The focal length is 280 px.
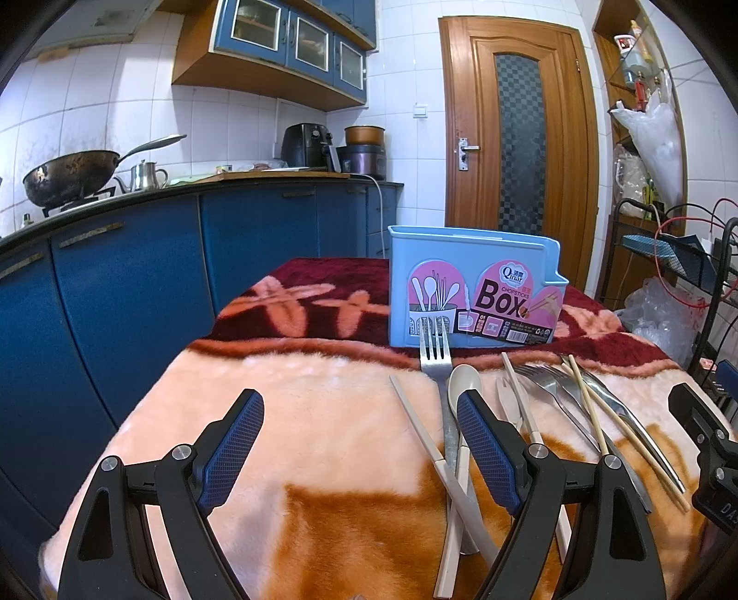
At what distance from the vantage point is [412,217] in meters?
1.580

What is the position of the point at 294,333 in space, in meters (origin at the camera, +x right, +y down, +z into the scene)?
(-0.070, 0.017, 0.286)

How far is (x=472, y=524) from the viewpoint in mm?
100

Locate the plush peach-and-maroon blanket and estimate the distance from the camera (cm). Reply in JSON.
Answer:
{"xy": [322, 438], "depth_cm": 16.1}

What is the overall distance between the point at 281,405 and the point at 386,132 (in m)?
1.701

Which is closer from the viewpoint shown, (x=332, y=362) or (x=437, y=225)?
(x=332, y=362)

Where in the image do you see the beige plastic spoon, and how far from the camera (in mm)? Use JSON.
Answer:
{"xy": [463, 380], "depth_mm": 200}

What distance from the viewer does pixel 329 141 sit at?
1147 mm

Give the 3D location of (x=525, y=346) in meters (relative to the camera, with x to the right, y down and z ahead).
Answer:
(0.165, 0.031, 0.257)

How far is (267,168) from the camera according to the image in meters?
0.956

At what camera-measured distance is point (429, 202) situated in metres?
1.500

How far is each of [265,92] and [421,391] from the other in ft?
5.034

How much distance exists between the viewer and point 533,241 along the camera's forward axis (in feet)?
0.902

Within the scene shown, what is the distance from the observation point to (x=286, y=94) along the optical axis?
44.14 inches

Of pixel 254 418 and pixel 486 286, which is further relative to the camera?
pixel 486 286

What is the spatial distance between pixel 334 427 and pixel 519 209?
148.0 centimetres

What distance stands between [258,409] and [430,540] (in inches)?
3.92

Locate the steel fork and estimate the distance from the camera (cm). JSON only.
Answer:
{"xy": [435, 353], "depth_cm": 23.6}

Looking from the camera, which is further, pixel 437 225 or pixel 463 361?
pixel 437 225

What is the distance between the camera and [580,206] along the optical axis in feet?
3.516
